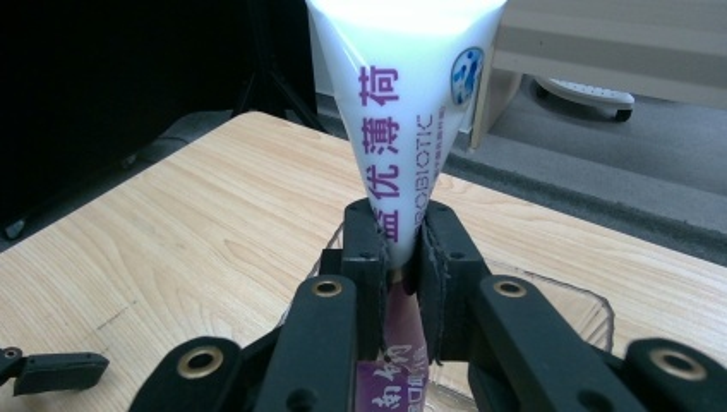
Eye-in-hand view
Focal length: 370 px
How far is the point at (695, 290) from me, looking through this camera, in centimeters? 26.7 centimeters or so.
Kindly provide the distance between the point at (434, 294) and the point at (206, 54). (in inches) Estimated: 63.7 inches.
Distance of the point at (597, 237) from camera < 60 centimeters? yes
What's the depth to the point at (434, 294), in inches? The camera is 3.1 inches from the point at (434, 294).
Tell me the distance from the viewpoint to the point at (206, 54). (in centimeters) 144.3 centimeters or so.
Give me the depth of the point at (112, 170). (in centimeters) Around 141.3 centimeters.
